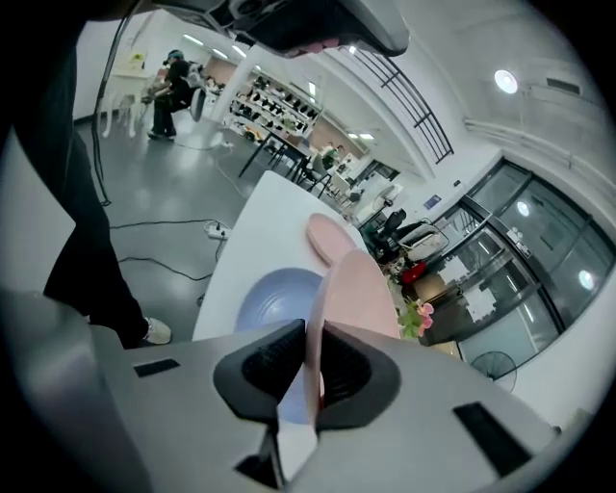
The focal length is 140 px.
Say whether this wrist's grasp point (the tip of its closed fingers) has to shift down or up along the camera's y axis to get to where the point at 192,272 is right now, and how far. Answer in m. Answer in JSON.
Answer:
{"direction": "down", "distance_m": 0.107}

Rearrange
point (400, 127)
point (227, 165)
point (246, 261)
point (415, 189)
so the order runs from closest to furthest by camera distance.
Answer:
point (246, 261) < point (227, 165) < point (400, 127) < point (415, 189)

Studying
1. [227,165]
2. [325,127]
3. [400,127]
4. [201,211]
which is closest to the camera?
[201,211]

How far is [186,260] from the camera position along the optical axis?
0.812m

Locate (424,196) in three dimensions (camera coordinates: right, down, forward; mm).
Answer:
(3425, -1574, 3655)

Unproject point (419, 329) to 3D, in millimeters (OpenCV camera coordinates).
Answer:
(298, 226, 322)

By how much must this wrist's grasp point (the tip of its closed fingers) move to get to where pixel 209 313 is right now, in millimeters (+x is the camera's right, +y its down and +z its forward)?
(-146, 44, 75)

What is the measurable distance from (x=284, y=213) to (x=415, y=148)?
482.4 cm

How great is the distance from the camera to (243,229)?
1.053 feet

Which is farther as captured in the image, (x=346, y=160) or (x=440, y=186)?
(x=346, y=160)

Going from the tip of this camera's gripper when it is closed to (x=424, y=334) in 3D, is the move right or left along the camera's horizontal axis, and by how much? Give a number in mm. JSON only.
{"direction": "right", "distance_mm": 2474}

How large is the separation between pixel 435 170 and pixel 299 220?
530.9 cm

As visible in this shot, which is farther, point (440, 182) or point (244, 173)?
point (440, 182)

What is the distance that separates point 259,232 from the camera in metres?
0.348

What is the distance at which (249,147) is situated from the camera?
115.63 inches

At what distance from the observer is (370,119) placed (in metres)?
3.549

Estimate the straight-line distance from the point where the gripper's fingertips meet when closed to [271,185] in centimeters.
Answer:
55.1

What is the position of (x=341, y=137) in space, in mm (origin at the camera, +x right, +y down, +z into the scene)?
(1320, -5071, 5634)

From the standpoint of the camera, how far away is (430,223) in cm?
340.1

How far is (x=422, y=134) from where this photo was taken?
2998mm

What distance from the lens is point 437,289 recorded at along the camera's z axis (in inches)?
106.29

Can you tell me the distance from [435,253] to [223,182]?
4439mm

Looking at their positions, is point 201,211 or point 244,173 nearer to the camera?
point 201,211

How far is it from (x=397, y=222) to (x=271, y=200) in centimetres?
305.8

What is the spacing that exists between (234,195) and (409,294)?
4198 millimetres

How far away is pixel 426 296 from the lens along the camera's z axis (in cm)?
284.7

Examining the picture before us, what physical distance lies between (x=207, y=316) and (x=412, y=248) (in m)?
3.381
